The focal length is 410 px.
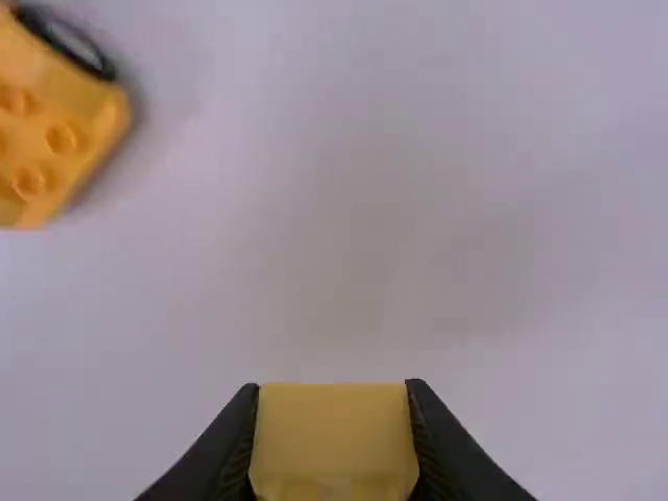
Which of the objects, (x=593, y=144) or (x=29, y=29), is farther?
(x=593, y=144)

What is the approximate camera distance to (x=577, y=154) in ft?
0.471

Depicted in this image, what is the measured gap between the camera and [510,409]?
0.178m

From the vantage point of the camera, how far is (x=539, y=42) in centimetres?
13.1

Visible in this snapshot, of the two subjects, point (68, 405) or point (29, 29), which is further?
point (68, 405)

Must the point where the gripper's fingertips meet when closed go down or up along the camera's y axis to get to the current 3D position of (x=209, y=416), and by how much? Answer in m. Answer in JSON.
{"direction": "down", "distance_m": 0.033}

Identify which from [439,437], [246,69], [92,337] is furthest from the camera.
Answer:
[92,337]

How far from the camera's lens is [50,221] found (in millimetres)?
142

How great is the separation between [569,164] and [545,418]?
111mm

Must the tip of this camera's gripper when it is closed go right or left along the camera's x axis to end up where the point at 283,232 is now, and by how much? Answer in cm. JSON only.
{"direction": "left", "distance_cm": 1.9}

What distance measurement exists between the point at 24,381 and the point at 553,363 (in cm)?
21.6

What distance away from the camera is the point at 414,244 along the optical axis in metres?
0.151

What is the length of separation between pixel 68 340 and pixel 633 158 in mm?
221

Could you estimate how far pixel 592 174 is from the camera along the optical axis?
0.479ft

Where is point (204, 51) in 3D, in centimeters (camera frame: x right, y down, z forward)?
(-4.1, -6.4, 12.7)

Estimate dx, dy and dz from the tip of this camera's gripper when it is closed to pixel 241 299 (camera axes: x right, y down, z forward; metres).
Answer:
(-0.036, -0.018, 0.060)

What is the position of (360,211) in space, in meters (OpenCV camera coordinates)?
(0.009, -0.016, 0.146)

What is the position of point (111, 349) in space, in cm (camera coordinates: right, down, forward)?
(-8.8, 3.7, 15.9)

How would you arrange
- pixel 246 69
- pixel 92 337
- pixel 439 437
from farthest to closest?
pixel 92 337 → pixel 246 69 → pixel 439 437

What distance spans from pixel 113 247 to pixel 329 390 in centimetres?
10.3

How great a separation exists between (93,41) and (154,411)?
13.8cm

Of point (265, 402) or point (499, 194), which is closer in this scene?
point (265, 402)

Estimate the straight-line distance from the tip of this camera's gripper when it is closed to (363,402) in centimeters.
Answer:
1.2

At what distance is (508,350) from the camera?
16.8cm

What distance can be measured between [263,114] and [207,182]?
0.030 m

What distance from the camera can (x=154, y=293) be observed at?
0.152 m

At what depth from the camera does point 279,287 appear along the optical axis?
0.154 metres
